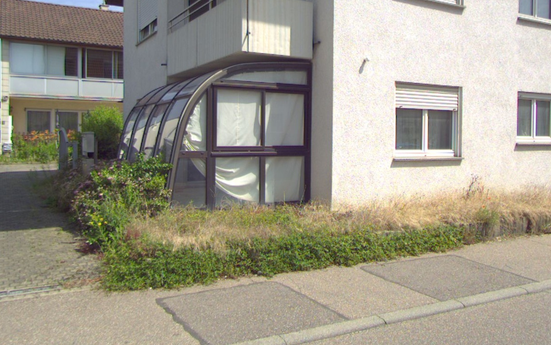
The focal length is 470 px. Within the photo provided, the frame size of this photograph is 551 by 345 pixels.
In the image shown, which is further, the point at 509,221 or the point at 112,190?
the point at 509,221

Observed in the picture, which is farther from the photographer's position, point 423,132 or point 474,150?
point 474,150

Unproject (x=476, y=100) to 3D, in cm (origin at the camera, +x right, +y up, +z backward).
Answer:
(386, 133, -913)

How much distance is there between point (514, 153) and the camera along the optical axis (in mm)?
9842

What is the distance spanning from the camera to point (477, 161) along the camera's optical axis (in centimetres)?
925

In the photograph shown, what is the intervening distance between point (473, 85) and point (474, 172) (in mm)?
1608

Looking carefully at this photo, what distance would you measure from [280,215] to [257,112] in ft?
6.06

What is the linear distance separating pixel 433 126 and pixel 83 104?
21.1 m

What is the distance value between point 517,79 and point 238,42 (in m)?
6.18

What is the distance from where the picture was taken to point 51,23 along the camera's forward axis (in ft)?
75.8

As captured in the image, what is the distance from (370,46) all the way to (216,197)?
3658 millimetres

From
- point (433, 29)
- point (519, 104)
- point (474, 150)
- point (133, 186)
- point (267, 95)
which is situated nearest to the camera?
point (133, 186)

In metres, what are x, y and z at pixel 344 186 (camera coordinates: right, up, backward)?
(1.10, -0.20, -7.65)

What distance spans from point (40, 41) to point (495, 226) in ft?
72.7

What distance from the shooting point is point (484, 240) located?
286 inches

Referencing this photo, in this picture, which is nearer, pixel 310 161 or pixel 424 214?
pixel 424 214

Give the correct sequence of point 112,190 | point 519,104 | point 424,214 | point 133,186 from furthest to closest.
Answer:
point 519,104 → point 424,214 → point 133,186 → point 112,190

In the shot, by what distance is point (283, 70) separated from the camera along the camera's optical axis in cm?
769

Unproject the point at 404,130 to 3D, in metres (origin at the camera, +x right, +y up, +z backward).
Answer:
(2.36, 0.74, -8.75)

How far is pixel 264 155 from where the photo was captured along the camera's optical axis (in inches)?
299

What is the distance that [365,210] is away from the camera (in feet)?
22.1

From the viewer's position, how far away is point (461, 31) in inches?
346

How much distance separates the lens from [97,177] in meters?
6.77
